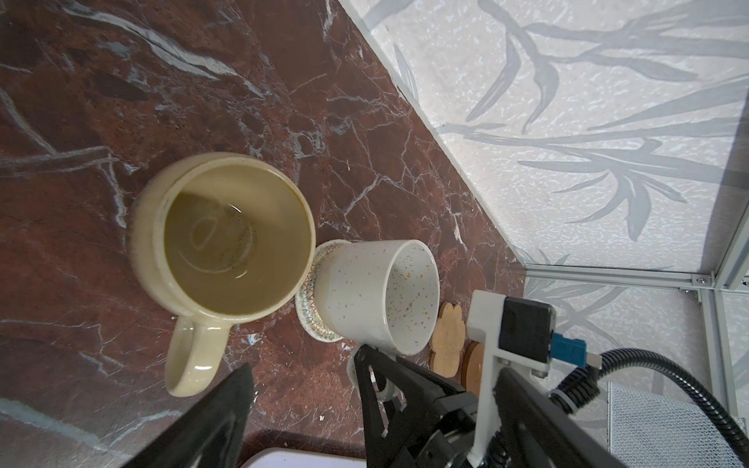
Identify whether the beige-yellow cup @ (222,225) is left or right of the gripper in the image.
Looks like left.
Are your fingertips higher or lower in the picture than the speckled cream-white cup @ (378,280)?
In the picture, the fingertips appear lower than the speckled cream-white cup @ (378,280).
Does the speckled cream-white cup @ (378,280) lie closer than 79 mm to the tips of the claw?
No
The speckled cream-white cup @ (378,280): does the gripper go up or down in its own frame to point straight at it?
Move the gripper down.
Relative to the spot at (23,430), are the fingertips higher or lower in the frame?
In the frame, the fingertips appear higher than the spot at (23,430).
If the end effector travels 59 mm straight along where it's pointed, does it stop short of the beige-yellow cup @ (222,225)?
Yes
